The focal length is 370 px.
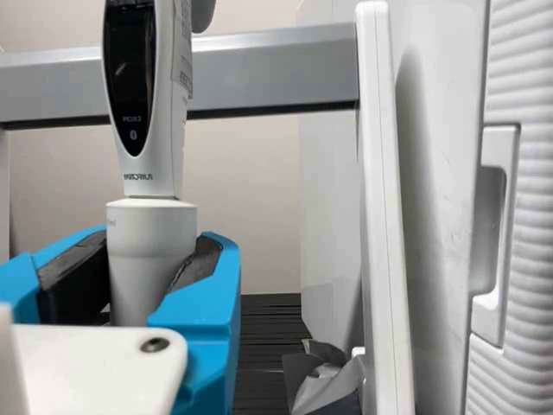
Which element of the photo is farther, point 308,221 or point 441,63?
point 308,221

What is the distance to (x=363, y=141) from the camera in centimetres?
22.4

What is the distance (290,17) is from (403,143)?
2.403 ft

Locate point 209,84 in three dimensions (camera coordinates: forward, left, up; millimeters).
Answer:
(237, 42, 78)

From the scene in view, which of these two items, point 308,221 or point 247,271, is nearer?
point 308,221

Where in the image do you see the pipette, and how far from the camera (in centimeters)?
[142, 104], 11.0 centimeters

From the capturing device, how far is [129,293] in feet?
0.359

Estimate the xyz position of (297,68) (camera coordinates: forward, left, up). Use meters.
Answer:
(0.233, -0.013, 0.086)

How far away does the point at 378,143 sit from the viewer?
0.219 m

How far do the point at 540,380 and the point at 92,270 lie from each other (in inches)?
7.92

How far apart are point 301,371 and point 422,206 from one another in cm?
20.7

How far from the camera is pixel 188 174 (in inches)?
36.86

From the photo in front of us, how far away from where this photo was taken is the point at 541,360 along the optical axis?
0.178 meters

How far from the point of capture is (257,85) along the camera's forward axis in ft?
0.768

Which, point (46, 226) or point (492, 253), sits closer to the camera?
point (492, 253)

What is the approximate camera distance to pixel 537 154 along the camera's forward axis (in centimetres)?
16.6

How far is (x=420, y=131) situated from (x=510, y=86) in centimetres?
7.0

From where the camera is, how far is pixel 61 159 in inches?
36.89
